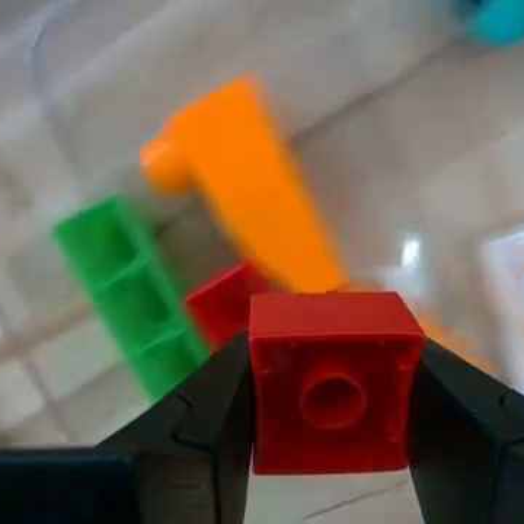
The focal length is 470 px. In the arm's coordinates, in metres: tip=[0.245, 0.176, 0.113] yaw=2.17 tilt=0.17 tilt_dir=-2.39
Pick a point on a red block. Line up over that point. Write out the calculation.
Red block: at (334, 382)
Spot straight below the gripper: (326, 348)
Error right in the picture ≈ -0.001 m
Error up in the picture ≈ 0.003 m
Picture right, in the arm's axes = (cos(yaw), sin(yaw)) = (cos(2.17), sin(2.17)) = (-0.564, 0.826)
Picture up, in the arm's axes = (-sin(yaw), cos(yaw)) = (-0.826, -0.564)
Move = error right × picture right + error up × picture up = -0.001 × (-0.564, 0.826) + 0.003 × (-0.826, -0.564) = (-0.002, -0.003) m
Target = tip + move = (0.245, 0.176) + (-0.002, -0.003) = (0.243, 0.173) m
Length of the move = √((-0.002)² + (-0.003)²) = 0.004 m
Lined up before the move (within 0.02 m)? 0.004 < 0.02, so yes
